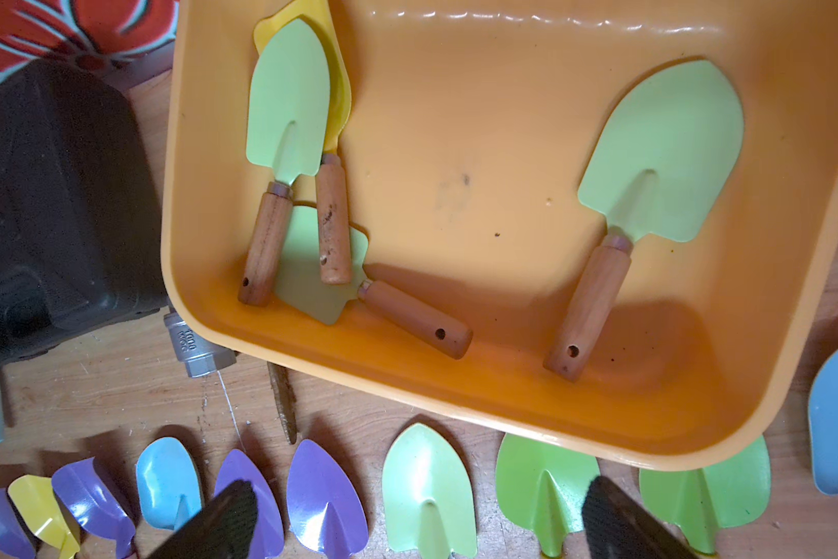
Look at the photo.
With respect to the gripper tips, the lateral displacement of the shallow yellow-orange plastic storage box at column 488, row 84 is 0.044 m right.
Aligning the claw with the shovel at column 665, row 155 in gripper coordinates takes 0.148 m right and 0.068 m up.
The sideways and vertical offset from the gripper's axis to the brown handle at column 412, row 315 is 0.007 m left and 0.025 m down.
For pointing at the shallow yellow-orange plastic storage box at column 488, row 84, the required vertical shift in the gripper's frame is up.
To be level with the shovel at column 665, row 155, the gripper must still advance 0.165 m.
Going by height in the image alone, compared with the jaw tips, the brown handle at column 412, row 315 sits higher.
